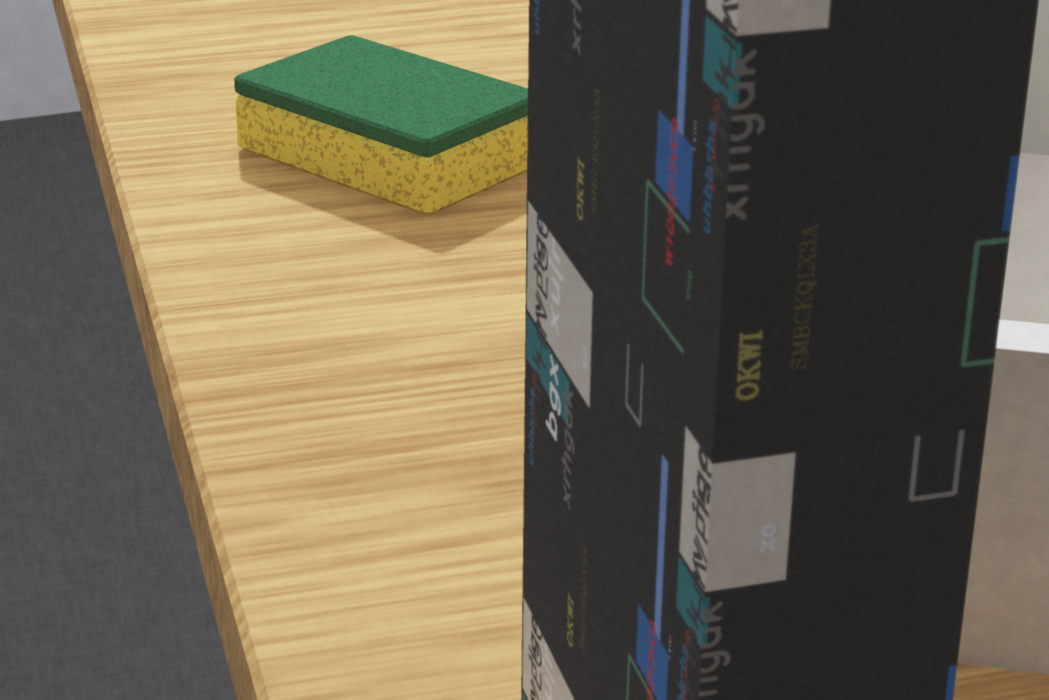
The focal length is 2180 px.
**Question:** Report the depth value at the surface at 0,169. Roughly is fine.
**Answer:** 2885 mm.

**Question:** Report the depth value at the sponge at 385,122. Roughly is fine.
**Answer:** 664 mm.

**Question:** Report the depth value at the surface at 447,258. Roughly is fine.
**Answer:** 638 mm.

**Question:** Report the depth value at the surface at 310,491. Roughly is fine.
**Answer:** 521 mm.

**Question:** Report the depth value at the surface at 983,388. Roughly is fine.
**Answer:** 303 mm.

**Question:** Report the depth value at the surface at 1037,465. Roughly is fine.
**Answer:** 436 mm.

